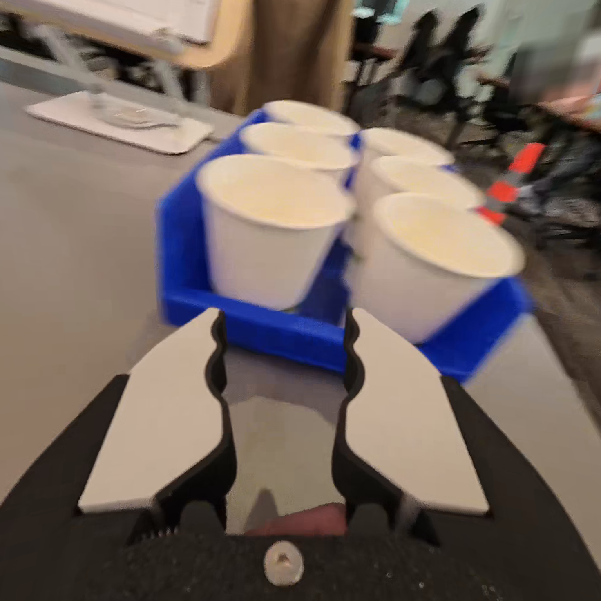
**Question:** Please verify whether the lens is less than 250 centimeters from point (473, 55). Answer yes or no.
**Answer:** No

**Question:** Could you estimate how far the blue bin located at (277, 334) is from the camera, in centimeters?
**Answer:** 21.0 centimeters

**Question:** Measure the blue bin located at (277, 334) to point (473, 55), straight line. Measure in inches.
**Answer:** 268.6 inches

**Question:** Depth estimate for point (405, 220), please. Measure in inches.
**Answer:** 8.8 inches

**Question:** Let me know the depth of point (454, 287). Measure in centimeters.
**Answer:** 19.3 centimeters

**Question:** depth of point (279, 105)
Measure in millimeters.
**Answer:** 355 millimeters

